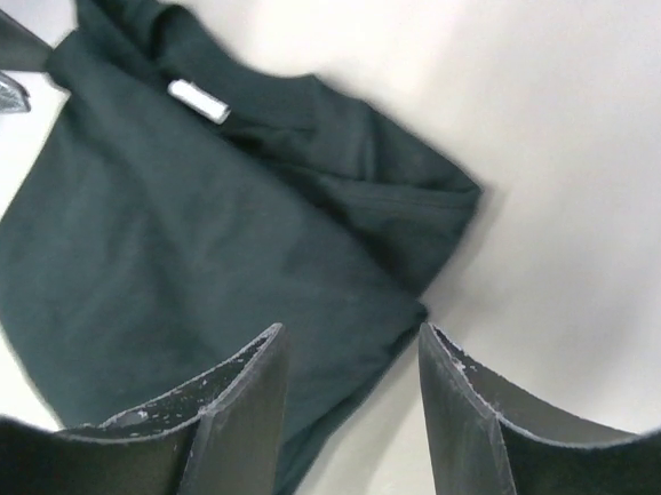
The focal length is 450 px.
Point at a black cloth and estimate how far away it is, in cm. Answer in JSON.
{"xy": [165, 232], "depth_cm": 24.8}
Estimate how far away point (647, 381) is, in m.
0.18
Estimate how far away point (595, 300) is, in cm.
19.0
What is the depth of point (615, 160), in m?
0.19
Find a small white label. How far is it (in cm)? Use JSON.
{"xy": [185, 92], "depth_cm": 25.5}
